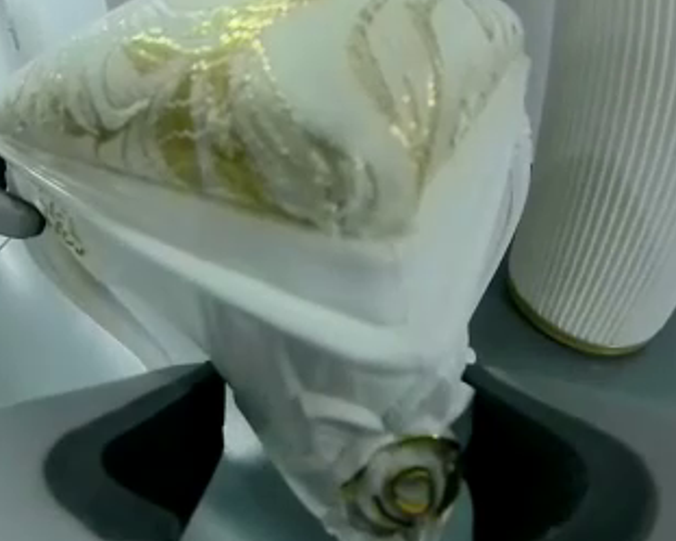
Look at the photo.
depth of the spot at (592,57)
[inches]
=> 9.7 in.
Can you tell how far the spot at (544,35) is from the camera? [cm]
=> 53.6 cm.
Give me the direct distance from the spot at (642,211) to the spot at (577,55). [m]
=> 0.191 m.
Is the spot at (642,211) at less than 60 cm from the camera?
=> Yes.
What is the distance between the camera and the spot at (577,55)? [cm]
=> 26.3 cm.
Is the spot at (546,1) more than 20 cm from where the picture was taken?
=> Yes.
